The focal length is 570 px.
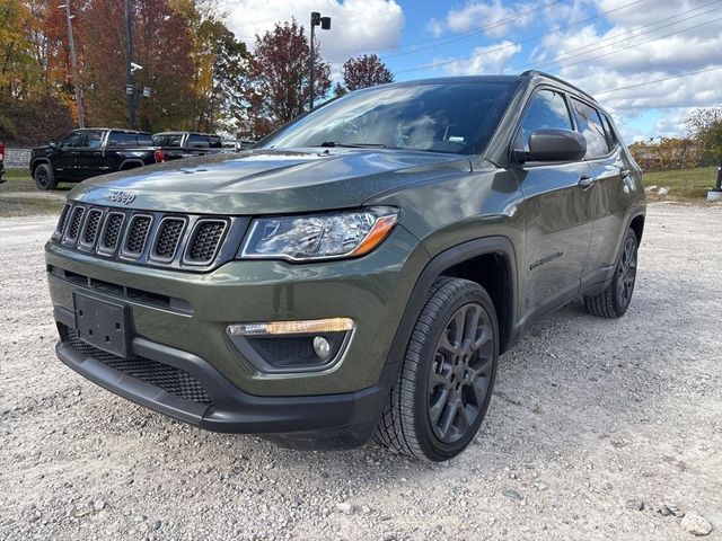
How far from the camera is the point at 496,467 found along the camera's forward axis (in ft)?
7.95

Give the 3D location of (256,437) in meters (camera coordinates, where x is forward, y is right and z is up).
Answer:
(2.58, -0.47, -0.76)

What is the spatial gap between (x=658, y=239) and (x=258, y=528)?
890 cm

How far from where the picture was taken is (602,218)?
153 inches

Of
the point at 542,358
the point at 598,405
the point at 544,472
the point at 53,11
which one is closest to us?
the point at 544,472

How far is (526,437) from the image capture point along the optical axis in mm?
2666

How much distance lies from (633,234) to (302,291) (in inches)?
154

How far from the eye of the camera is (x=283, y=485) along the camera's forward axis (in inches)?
89.0

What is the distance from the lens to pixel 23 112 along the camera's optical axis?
34406mm

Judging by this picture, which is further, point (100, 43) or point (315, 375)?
point (100, 43)

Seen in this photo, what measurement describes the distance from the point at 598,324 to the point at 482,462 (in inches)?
97.1

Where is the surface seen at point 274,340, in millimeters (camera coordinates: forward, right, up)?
(1921, -291, -238)

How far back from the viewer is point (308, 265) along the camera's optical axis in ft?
6.17

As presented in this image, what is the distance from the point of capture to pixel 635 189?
4.62 meters

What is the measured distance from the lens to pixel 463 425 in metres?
2.49

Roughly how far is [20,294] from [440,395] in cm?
418

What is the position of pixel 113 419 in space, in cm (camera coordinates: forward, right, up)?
(273, -119, -72)

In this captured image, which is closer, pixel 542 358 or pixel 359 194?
pixel 359 194

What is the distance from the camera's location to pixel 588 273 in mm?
3811

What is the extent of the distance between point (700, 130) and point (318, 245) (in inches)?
1242

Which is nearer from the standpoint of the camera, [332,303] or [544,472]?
[332,303]

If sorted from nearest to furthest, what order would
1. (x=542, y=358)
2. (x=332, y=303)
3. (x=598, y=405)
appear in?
(x=332, y=303) → (x=598, y=405) → (x=542, y=358)

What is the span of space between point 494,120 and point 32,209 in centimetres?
1203
